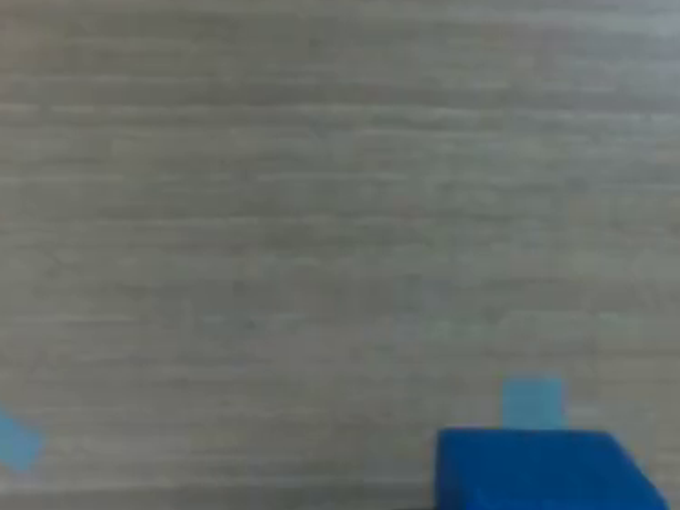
* **pixel (507, 74) depth from viewpoint:** 179 mm
* **camera range to pixel (541, 260):** 186 mm
* **measured depth of pixel (669, 83):** 183 mm
* **pixel (19, 68) depth (from camera):** 169 mm
* **estimated depth of pixel (244, 205):** 178 mm
* **pixel (297, 57) depth value:** 174 mm
